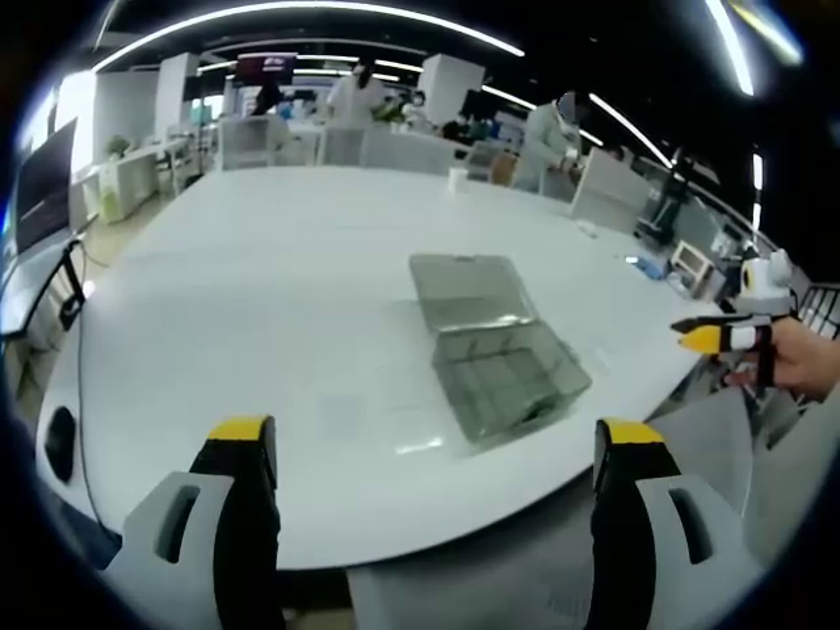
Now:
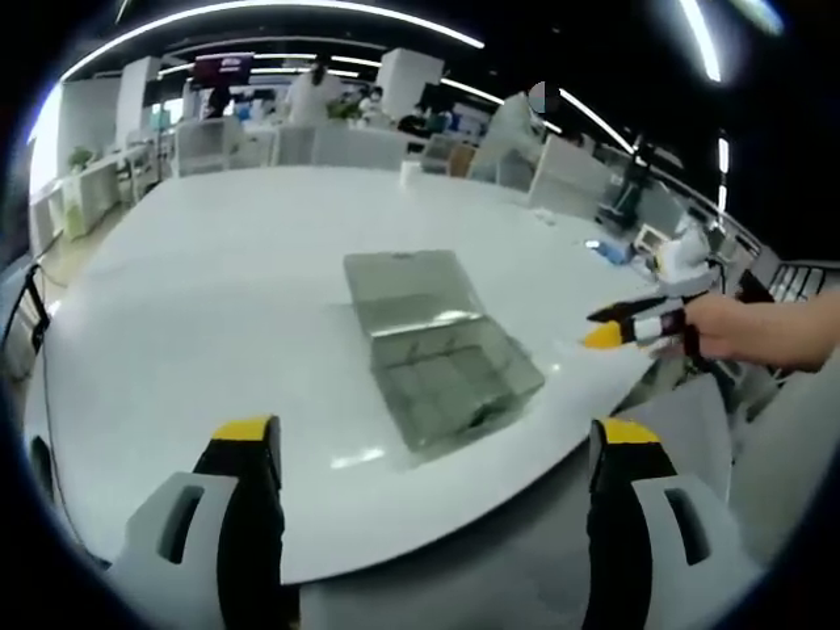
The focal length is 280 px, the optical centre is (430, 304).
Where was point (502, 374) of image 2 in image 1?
[551, 375]
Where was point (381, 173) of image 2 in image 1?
[427, 178]
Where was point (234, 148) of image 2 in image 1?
[278, 146]
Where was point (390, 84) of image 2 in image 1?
[432, 90]
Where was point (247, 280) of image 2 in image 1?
[307, 272]
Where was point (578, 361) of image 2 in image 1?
[617, 369]
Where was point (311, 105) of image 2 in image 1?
[356, 107]
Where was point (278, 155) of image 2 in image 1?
[325, 155]
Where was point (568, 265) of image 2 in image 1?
[609, 278]
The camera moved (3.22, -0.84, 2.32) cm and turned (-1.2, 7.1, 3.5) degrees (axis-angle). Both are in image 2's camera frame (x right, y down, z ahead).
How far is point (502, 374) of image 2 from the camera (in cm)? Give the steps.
Match in image 1: (551, 375)
Lens distortion: too large to triangulate
Depth by eye ≈ 33.7 cm
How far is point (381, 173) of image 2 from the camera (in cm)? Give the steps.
Match in image 1: (427, 178)
Lens distortion: too large to triangulate
Depth by eye ≈ 104.7 cm
